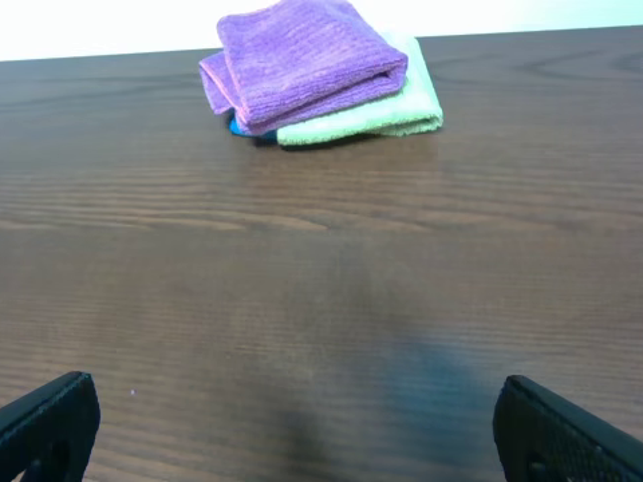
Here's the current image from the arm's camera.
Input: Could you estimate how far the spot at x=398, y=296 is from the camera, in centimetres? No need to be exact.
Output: 28 cm.
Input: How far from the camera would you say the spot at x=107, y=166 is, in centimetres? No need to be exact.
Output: 40 cm.
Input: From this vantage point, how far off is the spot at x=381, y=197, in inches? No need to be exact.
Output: 14 in.
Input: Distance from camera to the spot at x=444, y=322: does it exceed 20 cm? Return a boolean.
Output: True
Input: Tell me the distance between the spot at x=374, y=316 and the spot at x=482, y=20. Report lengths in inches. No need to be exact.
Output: 19 in.
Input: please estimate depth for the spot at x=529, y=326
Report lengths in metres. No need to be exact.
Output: 0.26 m.
